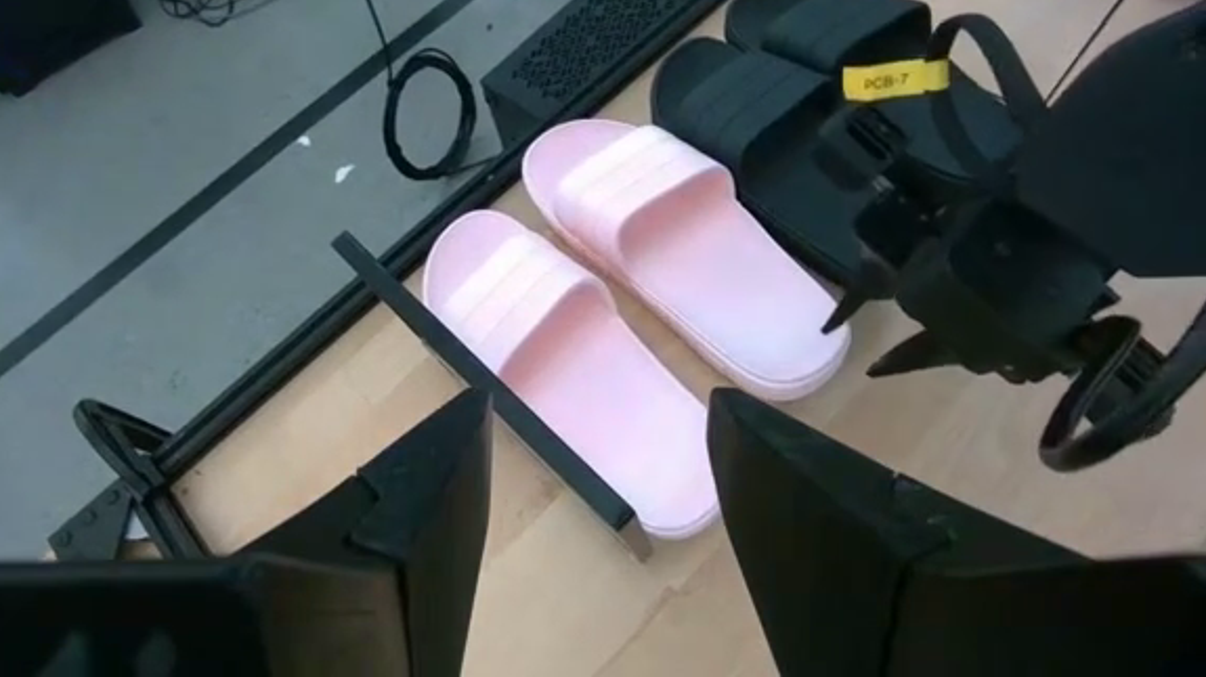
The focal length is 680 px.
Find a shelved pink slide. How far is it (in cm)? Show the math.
Position in the image: (632, 193)
Opposite edges: (647, 301), (735, 197)
Apparent size = sqrt((735 - 647)**2 + (301 - 197)**2) = 136 px
Physical size ~ 8.9 cm
Depth = focal length * physical size / apparent size = 680 * 8.9 / 136 = 44.5 cm
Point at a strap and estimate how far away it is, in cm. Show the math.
Position in the image: (850, 13)
Opposite edges: (771, 51), (910, 0)
Apparent size = sqrt((910 - 771)**2 + (51 - 0)**2) = 148 px
Physical size ~ 9.7 cm
Depth = focal length * physical size / apparent size = 680 * 9.7 / 148 = 44.6 cm
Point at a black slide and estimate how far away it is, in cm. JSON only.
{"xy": [743, 103], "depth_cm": 44.9}
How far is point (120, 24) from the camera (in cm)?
208.0
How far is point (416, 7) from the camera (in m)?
1.92
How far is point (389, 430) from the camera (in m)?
0.49
